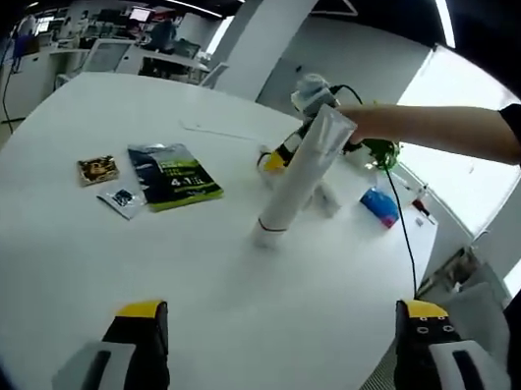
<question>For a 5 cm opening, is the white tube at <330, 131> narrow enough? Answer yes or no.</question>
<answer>Yes.</answer>
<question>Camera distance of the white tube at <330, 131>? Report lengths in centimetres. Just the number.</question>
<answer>18.7</answer>
